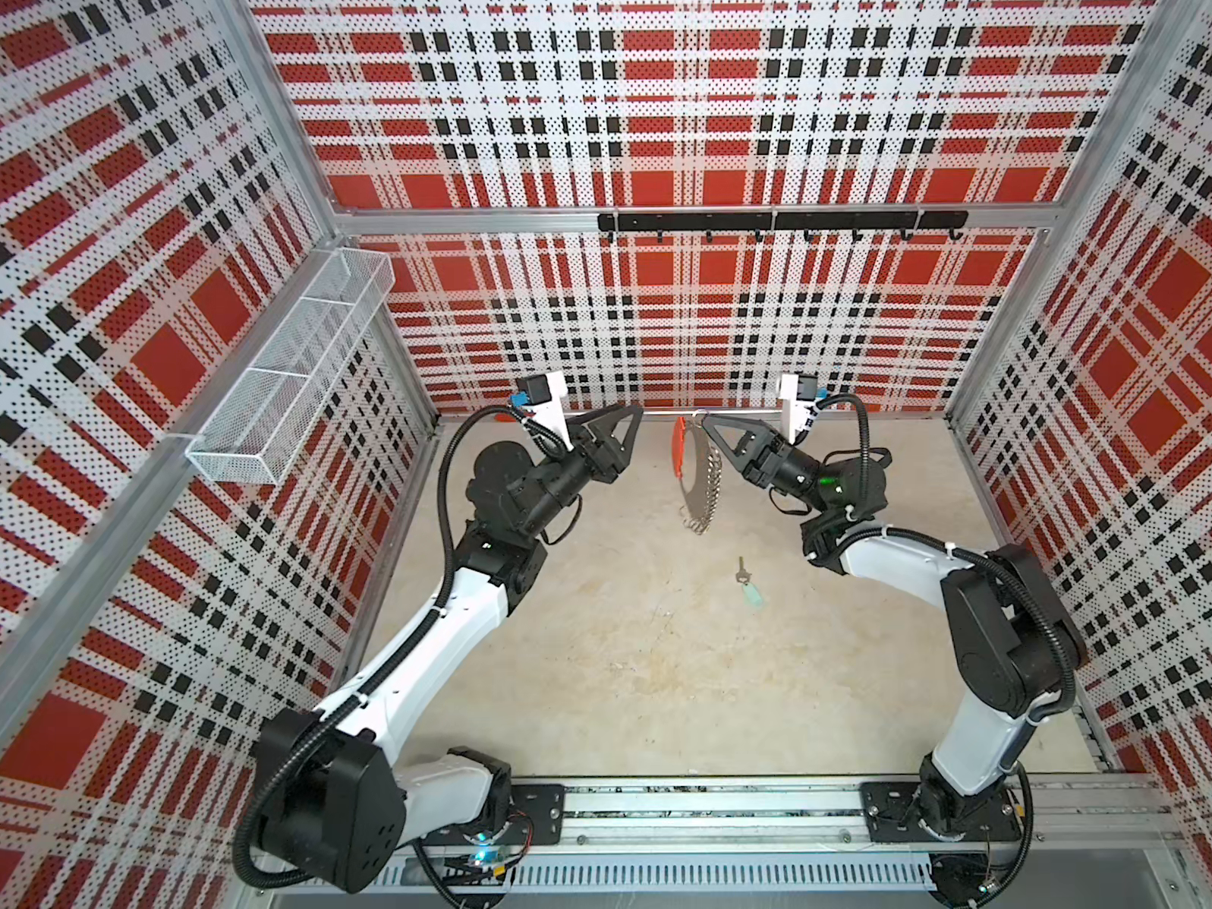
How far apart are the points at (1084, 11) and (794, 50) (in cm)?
37.6
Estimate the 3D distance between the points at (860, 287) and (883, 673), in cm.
69.2
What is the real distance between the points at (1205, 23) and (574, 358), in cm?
106.0
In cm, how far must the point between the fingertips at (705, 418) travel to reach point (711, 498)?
10.4
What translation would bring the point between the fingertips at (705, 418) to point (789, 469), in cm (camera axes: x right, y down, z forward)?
10.5, 6.4, -0.8
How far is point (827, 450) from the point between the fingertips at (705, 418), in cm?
15.8
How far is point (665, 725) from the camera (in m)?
0.832
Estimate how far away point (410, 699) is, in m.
0.455
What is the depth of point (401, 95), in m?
0.798
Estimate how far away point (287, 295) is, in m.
0.811
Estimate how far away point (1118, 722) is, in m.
0.835
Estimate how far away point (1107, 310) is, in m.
0.852
